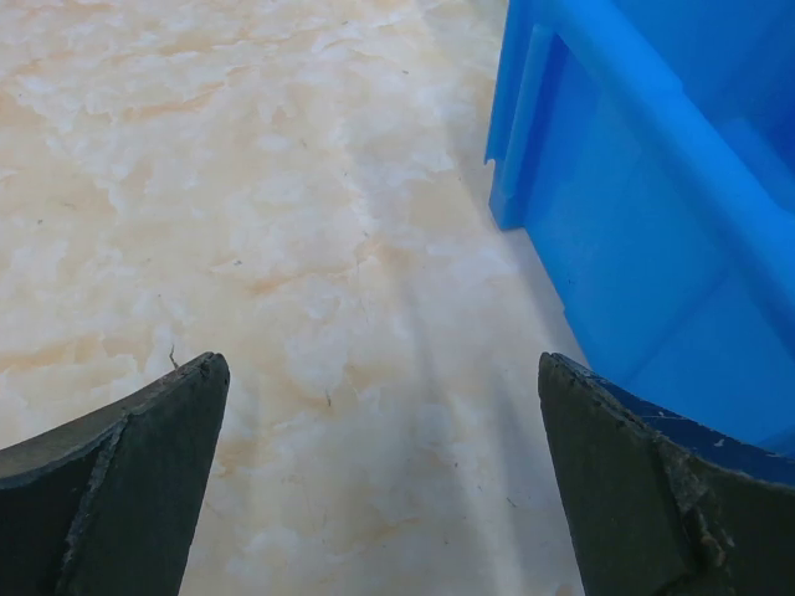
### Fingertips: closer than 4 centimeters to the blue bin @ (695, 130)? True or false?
false

